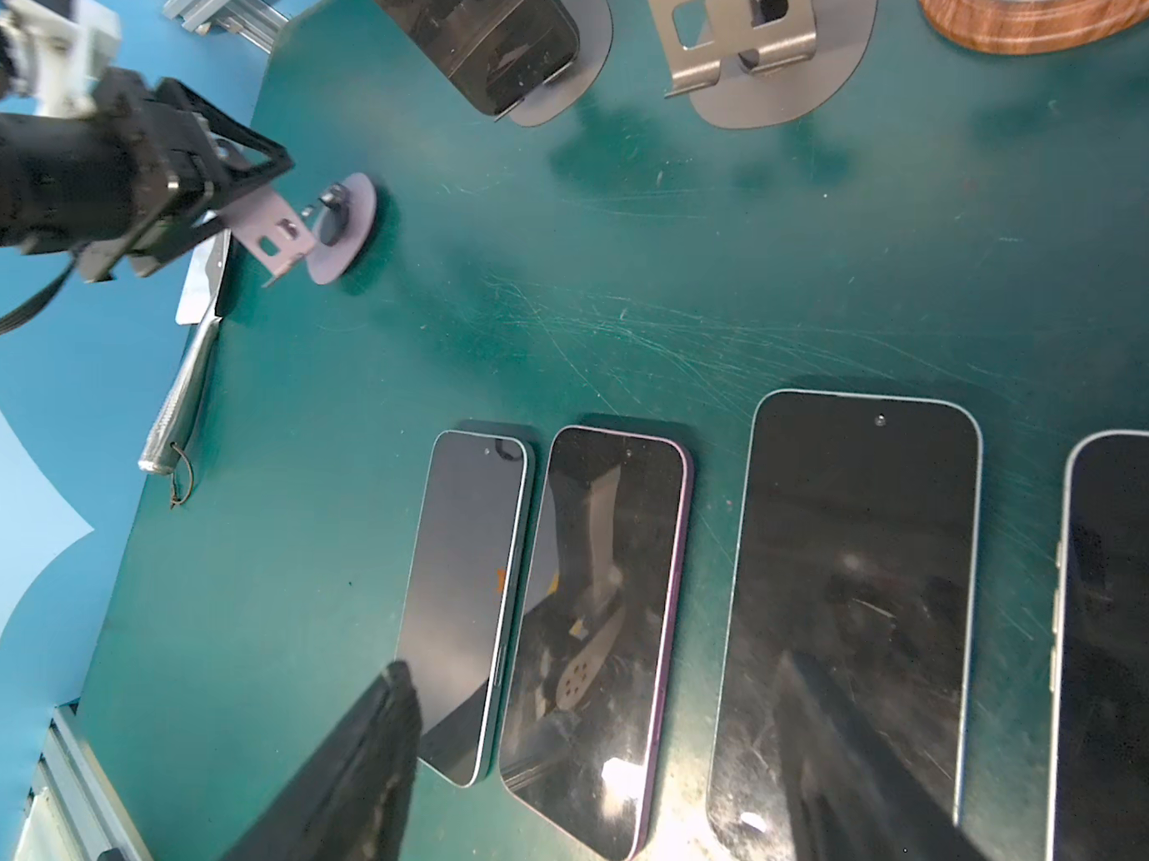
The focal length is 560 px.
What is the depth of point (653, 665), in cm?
21.5
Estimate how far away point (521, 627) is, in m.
0.258
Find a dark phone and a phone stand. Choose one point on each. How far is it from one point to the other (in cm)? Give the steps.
Dark phone: at (577, 753), depth ≈ 22.6 cm
Phone stand: at (761, 7), depth ≈ 21.1 cm
Difference in the image plane ≈ 28.1 cm
Depth difference = 22.6 − 21.1 = 1.5 cm
Total distance = √(difference in the image plane² + depth difference²) = √(28.1² + 1.5²) = 28.1 cm
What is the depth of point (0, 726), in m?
0.531
